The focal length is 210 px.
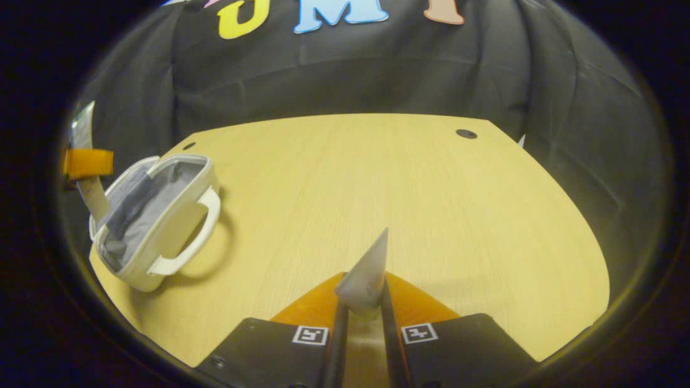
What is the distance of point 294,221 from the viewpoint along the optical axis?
0.26 m

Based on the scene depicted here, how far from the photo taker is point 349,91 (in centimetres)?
63.3

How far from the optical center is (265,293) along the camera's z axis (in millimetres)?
177

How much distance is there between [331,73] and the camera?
593 mm

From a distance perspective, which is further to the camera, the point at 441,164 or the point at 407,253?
the point at 441,164

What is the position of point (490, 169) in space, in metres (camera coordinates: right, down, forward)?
(0.264, -0.049, 0.296)

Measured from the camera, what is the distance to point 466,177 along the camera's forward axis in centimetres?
28.7

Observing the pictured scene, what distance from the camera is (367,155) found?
36.7 cm

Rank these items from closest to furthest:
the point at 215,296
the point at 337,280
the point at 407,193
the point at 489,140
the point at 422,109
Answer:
the point at 337,280
the point at 215,296
the point at 407,193
the point at 489,140
the point at 422,109

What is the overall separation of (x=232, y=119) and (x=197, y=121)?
270 millimetres

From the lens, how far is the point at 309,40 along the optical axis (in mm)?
508

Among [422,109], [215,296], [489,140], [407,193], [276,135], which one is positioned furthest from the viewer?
[422,109]

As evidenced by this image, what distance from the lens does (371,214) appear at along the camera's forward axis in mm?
252

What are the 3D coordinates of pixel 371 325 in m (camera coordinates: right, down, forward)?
(0.020, 0.129, 0.138)

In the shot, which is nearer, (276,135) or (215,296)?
(215,296)

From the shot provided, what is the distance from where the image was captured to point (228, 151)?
464 millimetres

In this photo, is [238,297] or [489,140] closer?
[238,297]

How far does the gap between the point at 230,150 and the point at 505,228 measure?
612 mm

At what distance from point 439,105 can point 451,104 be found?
1.98 inches

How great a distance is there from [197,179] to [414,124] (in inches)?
19.49

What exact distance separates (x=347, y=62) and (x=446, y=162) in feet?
1.76

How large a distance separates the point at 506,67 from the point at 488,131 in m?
0.37

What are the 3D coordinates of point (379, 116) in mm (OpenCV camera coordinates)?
(96, -248, 526)
